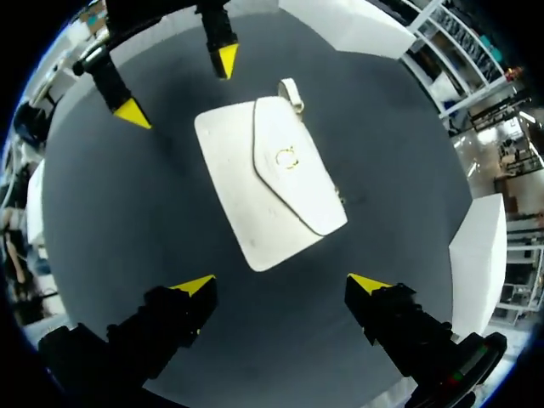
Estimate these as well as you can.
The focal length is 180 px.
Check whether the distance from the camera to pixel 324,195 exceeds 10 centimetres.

yes

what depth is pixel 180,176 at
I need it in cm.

23.0

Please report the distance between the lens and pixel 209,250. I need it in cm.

22.7

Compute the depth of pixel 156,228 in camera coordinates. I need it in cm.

21.6

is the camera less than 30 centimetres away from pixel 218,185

yes

